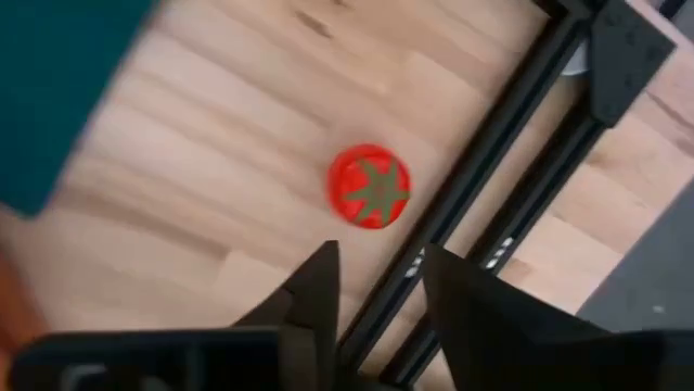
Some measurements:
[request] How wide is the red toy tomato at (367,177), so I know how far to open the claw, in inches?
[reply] 2.1
